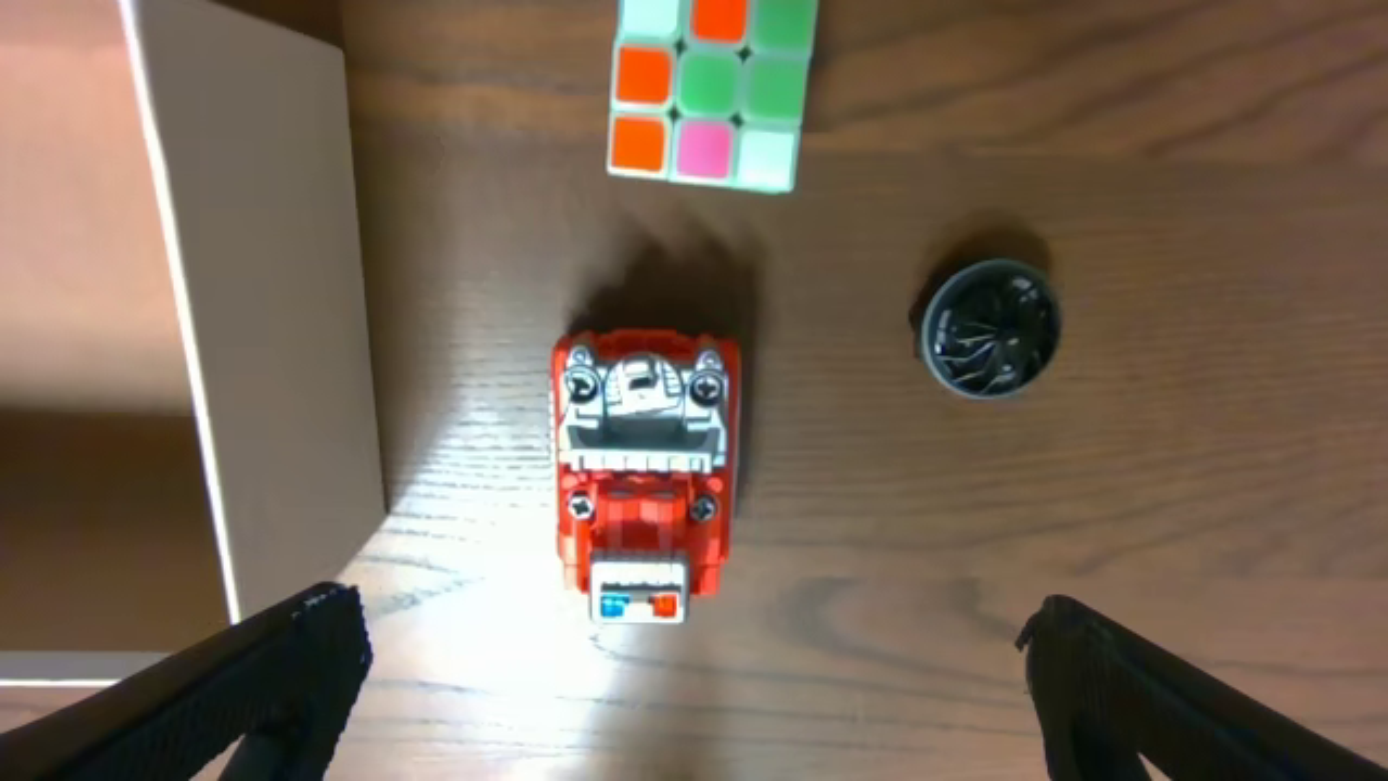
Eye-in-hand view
Measure the width of the orange toy at [647, 382] from the image. (Unit: m) A rough figure will do.
Answer: 0.06 meters
Let me know the length of the orange toy at [647, 382]. (Unit: m) A rough figure will do.
Answer: About 0.10 meters, I think.
The colour cube at [710, 55] — depth (m)? A rough figure will do.
Answer: That's 0.20 meters.
